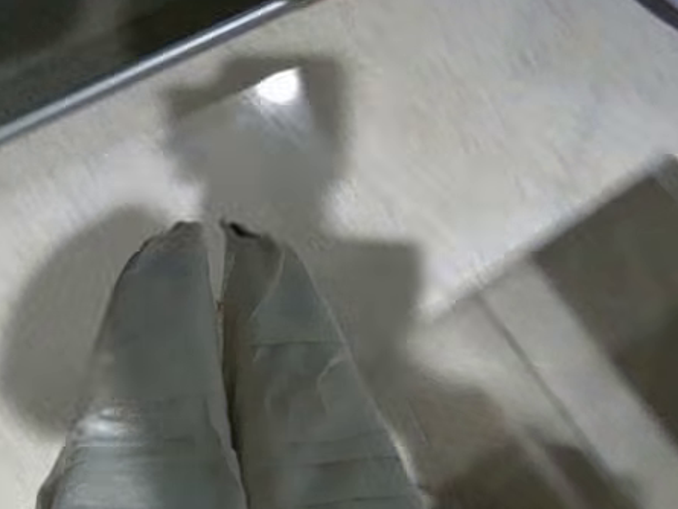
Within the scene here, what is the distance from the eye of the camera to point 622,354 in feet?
1.313

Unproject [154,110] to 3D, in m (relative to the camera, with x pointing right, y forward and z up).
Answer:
(-0.079, 0.415, 0.061)

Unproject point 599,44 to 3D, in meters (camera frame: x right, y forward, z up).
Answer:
(0.096, 0.415, 0.080)

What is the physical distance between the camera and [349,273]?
0.405m

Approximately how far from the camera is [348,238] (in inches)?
16.01

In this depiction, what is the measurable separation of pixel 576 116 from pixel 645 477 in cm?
14.0

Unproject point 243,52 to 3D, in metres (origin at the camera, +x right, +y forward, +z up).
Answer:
(-0.042, 0.417, 0.084)

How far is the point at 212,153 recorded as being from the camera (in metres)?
0.412

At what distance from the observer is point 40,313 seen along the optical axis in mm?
405

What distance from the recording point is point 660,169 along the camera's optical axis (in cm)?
40.8

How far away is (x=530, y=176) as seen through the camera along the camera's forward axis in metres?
0.409

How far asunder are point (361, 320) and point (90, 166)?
5.17 inches

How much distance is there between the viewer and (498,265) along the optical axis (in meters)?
0.404

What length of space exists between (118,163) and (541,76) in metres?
0.172

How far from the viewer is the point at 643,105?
411mm
